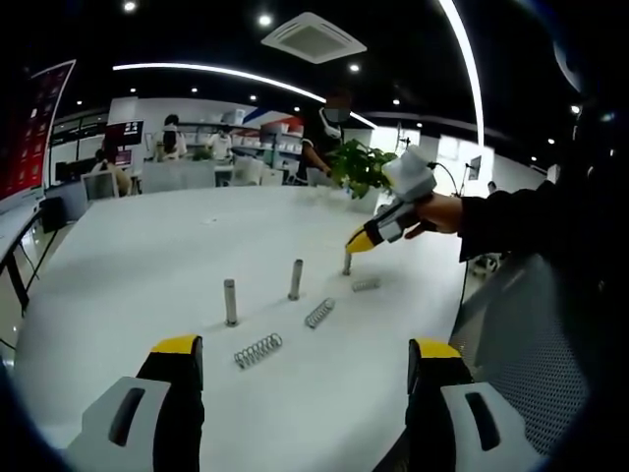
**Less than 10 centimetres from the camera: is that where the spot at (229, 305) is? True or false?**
false

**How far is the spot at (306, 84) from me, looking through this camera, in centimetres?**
340.8 centimetres

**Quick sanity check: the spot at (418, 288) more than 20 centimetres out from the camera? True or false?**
true

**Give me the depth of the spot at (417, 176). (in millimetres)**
264 millimetres

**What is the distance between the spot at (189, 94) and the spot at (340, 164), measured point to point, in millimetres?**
4367 millimetres

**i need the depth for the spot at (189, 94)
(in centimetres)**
292.2 centimetres

